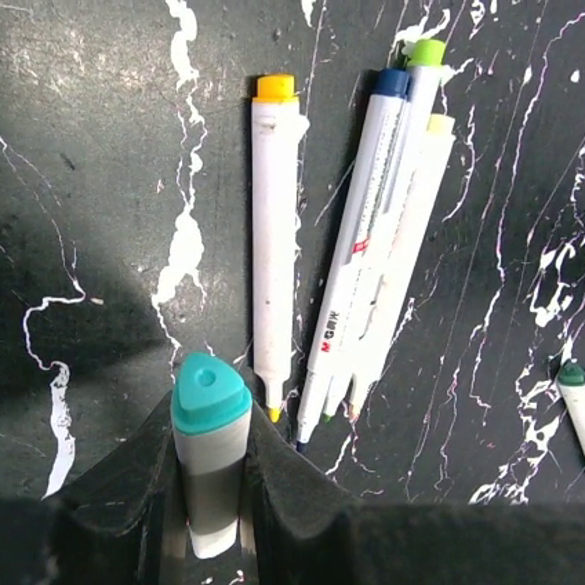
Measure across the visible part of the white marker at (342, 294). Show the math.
Real size ≈ 12.8 cm
Opposite edges: (308, 440), (395, 71)
Size in the image = √((395 − 308)² + (440 − 71)²) = 379 px
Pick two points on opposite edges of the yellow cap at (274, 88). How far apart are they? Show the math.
Real size ≈ 1.0 cm
Opposite edges: (257, 88), (294, 88)
Size in the image = 294 − 257 = 37 px
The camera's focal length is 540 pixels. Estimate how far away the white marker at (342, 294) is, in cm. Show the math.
Depth = focal length × real size / size in the image = 540 × 12.8 / 379 = 18.2 cm
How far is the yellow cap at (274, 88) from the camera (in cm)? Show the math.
Depth = focal length × real size / size in the image = 540 × 1.0 / 37 = 14.6 cm
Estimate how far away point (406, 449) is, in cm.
24.6
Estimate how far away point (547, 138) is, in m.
0.21
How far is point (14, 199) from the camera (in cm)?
13.4
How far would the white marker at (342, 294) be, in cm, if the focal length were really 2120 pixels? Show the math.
Depth = focal length × real size / size in the image = 2120 × 12.8 / 379 = 71.6 cm
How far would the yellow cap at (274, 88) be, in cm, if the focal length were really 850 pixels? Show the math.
Depth = focal length × real size / size in the image = 850 × 1.0 / 37 = 23.0 cm
